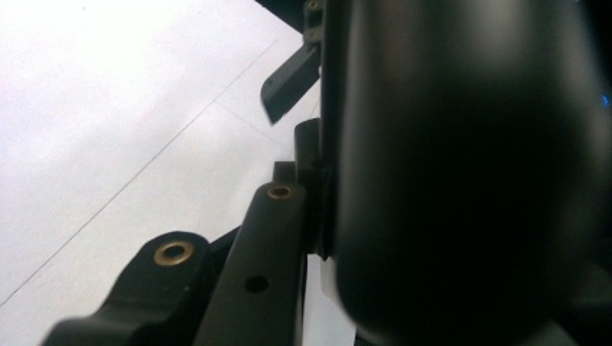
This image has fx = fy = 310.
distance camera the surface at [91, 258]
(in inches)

7.1 inches

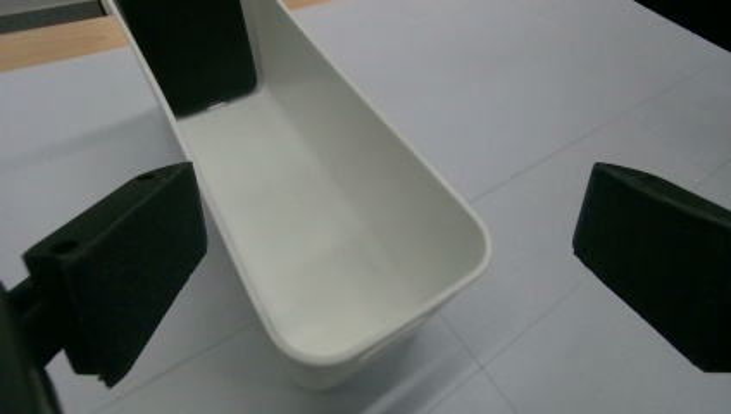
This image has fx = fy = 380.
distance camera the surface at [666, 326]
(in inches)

2.7 inches

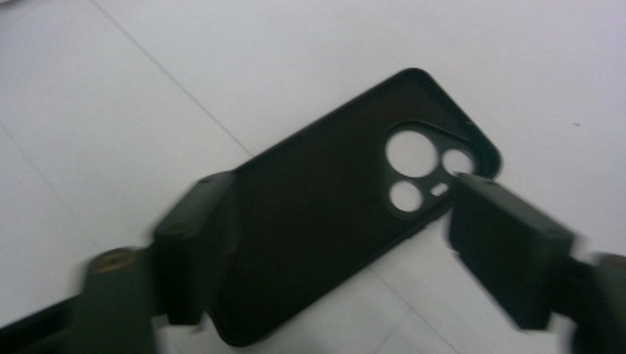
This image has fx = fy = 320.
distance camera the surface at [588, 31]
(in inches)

8.0 inches

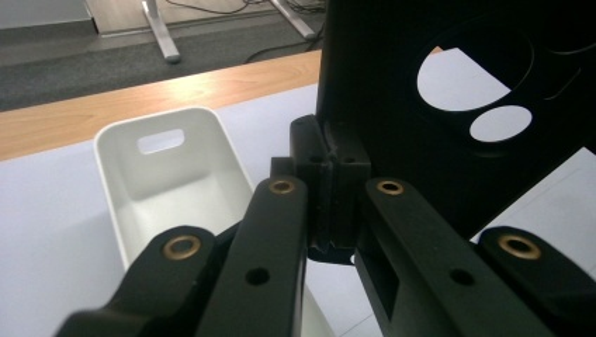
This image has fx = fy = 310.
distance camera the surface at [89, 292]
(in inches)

9.9 inches

